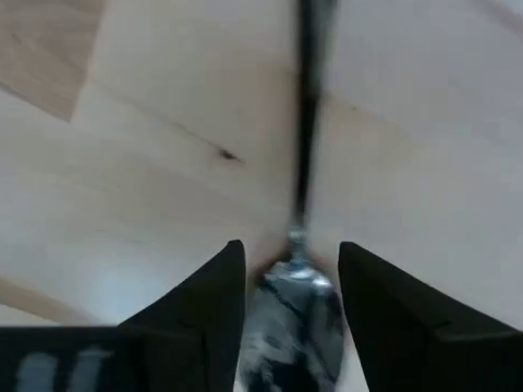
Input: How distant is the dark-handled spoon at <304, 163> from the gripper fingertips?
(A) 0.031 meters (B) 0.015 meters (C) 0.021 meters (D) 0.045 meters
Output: A
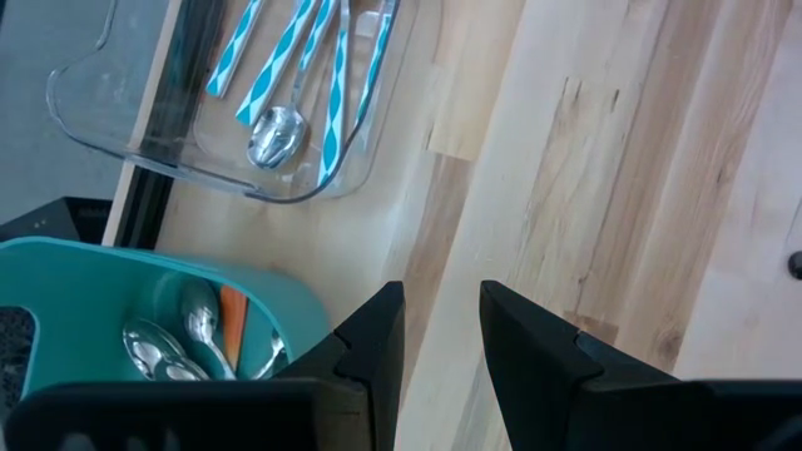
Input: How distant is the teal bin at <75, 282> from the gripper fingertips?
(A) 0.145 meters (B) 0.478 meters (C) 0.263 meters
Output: C
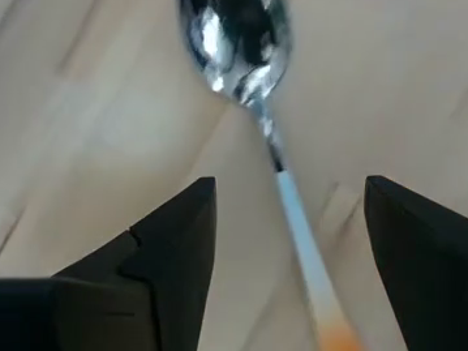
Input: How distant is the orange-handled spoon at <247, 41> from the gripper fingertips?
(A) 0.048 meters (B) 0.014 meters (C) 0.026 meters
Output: A
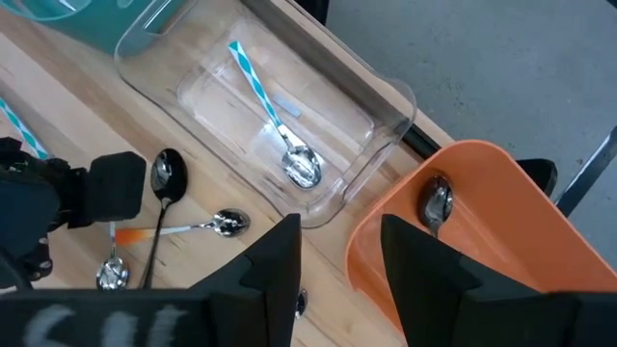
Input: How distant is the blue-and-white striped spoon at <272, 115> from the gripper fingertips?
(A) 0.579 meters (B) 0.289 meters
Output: B
